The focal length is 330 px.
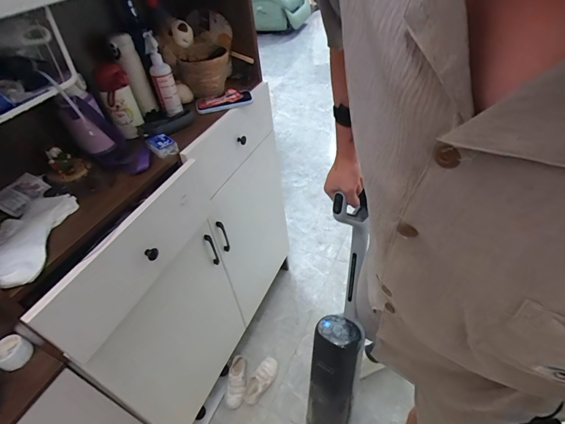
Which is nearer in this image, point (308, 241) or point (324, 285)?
point (324, 285)

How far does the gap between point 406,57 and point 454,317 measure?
0.240m

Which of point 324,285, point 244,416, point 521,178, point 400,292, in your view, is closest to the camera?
point 521,178

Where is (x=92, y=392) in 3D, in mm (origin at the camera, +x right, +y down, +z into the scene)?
(-540, 513, 942)

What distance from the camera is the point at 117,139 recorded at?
0.858 meters

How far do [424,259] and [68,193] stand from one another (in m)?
0.729

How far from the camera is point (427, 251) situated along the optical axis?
291mm

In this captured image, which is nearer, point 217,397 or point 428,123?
point 428,123

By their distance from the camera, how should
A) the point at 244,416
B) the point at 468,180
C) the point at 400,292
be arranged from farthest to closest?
the point at 244,416, the point at 400,292, the point at 468,180

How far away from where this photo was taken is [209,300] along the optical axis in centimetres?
109.5

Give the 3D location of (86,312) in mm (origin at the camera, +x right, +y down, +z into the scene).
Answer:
(-362, 186, 611)

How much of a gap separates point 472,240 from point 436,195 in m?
0.040

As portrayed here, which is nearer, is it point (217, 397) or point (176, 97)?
point (176, 97)

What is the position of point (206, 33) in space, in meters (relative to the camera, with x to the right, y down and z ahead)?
(-0.237, -0.556, 1.029)

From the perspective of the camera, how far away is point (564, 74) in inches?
5.92

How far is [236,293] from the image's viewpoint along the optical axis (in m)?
1.247

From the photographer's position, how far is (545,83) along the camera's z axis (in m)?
0.158

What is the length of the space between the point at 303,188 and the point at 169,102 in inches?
55.54

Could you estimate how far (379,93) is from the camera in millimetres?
273

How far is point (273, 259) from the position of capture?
4.801ft

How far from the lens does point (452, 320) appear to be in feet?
1.056

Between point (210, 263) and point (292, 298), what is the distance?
76.0 cm

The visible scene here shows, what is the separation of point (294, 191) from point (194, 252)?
4.612 feet
